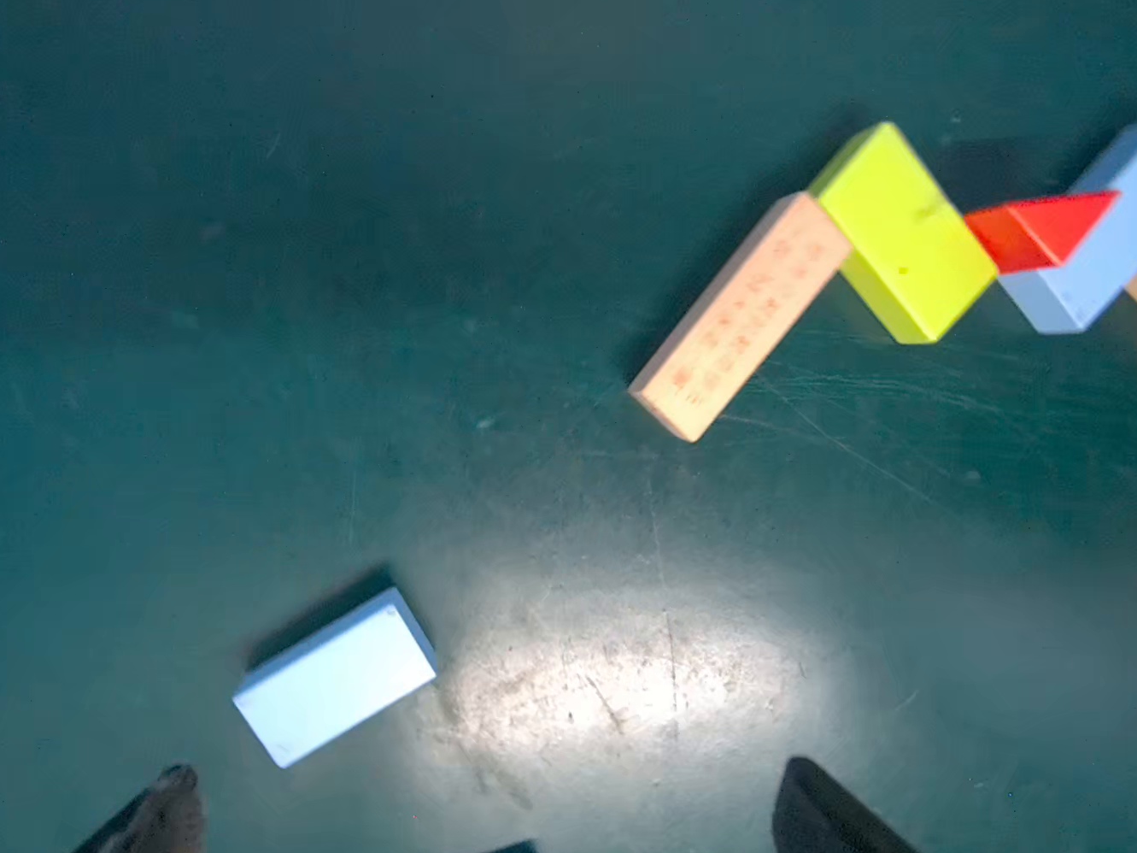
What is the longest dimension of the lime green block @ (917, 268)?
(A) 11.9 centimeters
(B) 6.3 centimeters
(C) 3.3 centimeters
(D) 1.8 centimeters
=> B
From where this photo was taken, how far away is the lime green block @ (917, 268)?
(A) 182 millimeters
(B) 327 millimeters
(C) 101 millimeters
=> A
